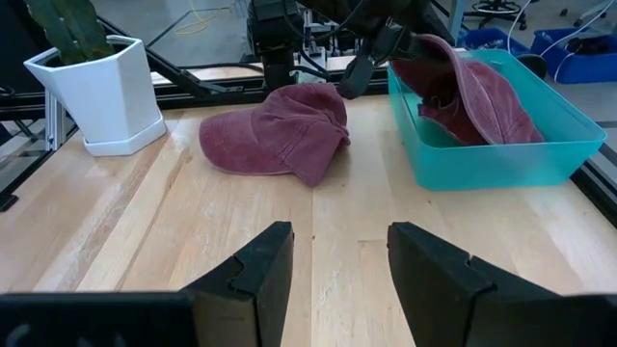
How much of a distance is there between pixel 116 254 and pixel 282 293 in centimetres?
32.4

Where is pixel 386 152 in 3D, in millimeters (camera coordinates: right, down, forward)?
(101, -31, 424)

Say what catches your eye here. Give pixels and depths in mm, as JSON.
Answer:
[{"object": "maroon cap", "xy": [472, 96], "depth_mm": 336}]

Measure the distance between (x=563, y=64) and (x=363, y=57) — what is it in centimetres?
232.9

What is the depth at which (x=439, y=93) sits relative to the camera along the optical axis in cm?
37.9

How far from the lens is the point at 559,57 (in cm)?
198.9

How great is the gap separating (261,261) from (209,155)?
371 mm

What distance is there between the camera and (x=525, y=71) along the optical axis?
0.428 m

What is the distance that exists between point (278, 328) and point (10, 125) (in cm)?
76.7

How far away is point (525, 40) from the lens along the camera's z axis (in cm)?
235.8

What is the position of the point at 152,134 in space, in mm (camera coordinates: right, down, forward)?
(-248, -65, 490)

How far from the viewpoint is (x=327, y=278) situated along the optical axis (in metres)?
0.293

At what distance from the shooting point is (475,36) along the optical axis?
2.210m

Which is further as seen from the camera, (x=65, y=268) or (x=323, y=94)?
(x=323, y=94)

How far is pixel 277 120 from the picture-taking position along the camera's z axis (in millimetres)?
408

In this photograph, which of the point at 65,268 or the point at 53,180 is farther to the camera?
the point at 53,180

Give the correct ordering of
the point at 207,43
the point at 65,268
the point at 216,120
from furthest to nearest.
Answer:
the point at 207,43
the point at 216,120
the point at 65,268

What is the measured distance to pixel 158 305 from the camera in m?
0.035
